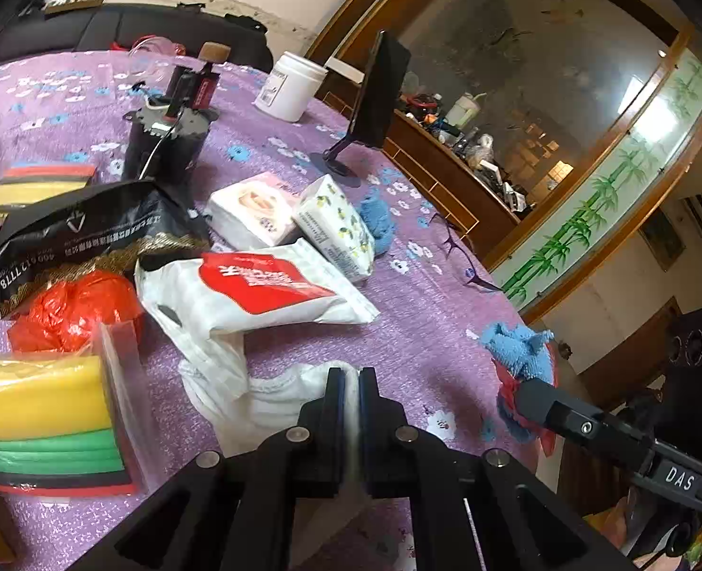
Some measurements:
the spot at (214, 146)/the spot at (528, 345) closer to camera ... spot at (528, 345)
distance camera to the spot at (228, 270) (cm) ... 11
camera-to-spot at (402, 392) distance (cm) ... 18
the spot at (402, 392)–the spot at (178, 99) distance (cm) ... 23
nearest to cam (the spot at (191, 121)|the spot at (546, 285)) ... spot at (191, 121)
